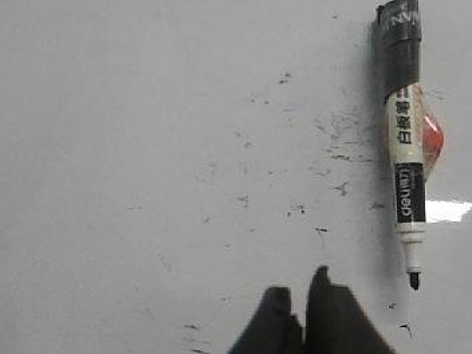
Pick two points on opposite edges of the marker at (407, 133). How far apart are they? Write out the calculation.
Real span ≈ 12.8 cm
Edges: (396, 1), (420, 273)
Span in pixels = √((420 - 396)² + (273 - 1)²) = 273 px
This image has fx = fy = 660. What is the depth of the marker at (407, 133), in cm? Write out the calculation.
Distance from the camera = focal length · real span / span in pixels = 660 · 12.8 / 273 = 30.9 cm
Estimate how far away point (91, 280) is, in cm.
33.2
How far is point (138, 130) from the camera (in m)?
0.34
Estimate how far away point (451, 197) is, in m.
0.33
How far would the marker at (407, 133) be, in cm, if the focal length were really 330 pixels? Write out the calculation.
Distance from the camera = focal length · real span / span in pixels = 330 · 12.8 / 273 = 15.5 cm
